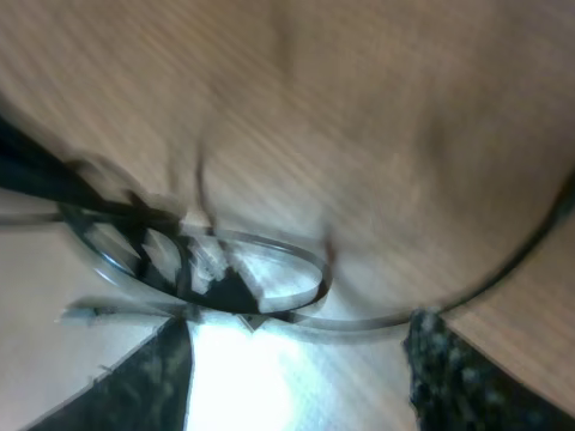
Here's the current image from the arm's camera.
1. Tell me if point column 434, row 412 is nearer to the camera than 200 millimeters. True or false?
true
2. Need to know the nearer one: point column 185, row 248 or point column 561, row 161.
point column 561, row 161
3. please estimate depth for point column 78, row 60
(Unit: millimetres)
239
4. Which is the closer of the two, point column 546, row 328 or point column 428, row 362?
point column 428, row 362
